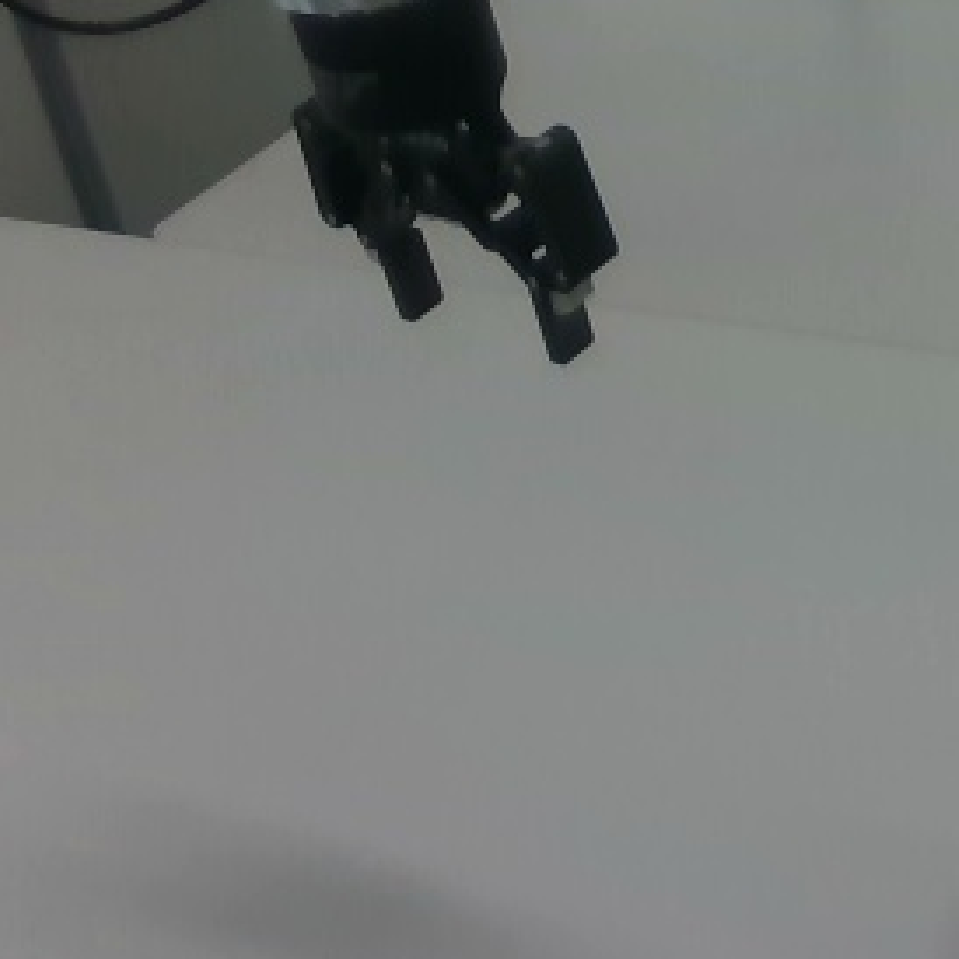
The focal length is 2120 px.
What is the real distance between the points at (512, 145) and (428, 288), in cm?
13.1
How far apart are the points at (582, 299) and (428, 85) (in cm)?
11.1
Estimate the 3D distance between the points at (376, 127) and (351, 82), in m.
0.020
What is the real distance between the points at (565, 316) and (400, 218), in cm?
10.3
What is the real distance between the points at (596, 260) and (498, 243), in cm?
4.0
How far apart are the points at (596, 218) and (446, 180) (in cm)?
6.2
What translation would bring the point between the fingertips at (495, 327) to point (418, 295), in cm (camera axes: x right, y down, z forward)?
-3.7, -1.5, 1.9
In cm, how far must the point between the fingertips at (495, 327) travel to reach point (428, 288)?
4.4
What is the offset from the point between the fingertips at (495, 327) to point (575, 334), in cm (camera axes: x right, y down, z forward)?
3.9, 0.5, -4.3
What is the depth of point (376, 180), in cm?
87.0
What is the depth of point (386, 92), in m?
0.808
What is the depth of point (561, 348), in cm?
87.7
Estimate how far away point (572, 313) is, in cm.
86.7
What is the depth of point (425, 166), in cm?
84.4
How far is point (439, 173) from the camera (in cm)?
84.3
